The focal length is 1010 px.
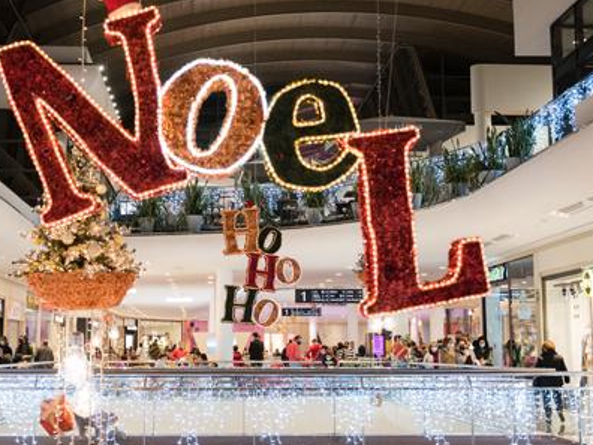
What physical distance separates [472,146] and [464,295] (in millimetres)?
15287

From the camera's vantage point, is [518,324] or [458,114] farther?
[458,114]

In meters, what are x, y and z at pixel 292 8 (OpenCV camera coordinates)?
(-0.09, -5.44, 25.61)

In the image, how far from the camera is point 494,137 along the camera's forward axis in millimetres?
18123

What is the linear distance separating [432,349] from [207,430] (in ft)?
50.3

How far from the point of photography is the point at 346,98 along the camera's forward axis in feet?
15.4

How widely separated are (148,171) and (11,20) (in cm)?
1847

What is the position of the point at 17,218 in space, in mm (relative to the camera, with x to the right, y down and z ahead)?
(-5301, -82, 18906)

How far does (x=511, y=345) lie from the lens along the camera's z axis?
903 inches

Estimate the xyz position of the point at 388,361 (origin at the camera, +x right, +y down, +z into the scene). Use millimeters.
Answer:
(1956, 2968, 21782)

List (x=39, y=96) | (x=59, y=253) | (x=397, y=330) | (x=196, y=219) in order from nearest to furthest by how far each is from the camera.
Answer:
(x=39, y=96) → (x=59, y=253) → (x=196, y=219) → (x=397, y=330)

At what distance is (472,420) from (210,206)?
12.6 m

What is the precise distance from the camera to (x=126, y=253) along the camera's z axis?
6.41 meters

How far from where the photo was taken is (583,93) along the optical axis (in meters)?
15.0

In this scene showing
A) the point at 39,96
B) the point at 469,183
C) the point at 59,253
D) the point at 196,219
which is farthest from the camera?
the point at 196,219

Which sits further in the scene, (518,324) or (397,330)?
(397,330)

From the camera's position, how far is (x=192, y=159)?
4.77 m

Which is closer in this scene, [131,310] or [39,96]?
[39,96]

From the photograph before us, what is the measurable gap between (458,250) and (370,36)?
25.1 m

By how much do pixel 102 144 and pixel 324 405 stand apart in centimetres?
743

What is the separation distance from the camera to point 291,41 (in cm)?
2984

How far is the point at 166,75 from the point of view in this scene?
31.8m

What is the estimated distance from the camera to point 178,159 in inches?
187
